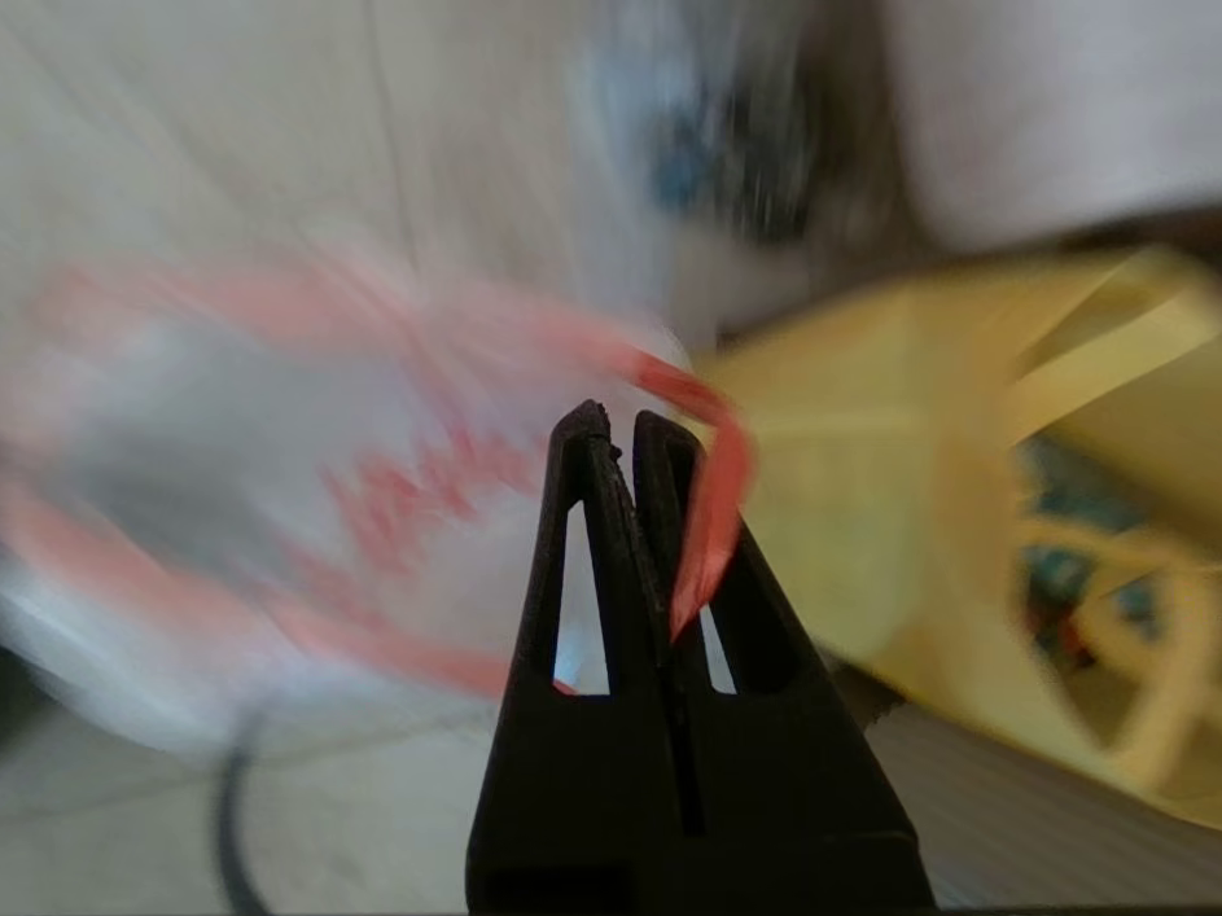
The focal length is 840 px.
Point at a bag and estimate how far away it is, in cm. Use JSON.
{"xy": [1104, 354], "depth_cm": 31.3}
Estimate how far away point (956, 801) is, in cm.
45.3
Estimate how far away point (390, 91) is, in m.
0.565
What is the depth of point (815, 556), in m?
0.507
